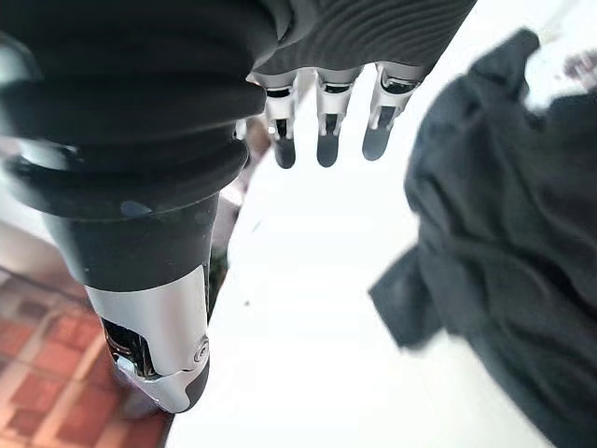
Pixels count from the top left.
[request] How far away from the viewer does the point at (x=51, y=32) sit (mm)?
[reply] The point at (x=51, y=32) sits about 42 mm away.
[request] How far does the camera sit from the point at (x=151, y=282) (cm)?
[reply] It's roughly 7.2 cm from the lens.
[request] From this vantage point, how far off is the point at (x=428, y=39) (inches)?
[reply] About 3.6 in from the camera.
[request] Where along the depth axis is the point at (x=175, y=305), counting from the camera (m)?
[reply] Estimated at 0.078 m.
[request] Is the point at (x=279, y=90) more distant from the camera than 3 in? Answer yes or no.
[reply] Yes.
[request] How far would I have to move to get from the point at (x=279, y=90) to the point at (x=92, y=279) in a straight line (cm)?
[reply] approx 11.6 cm
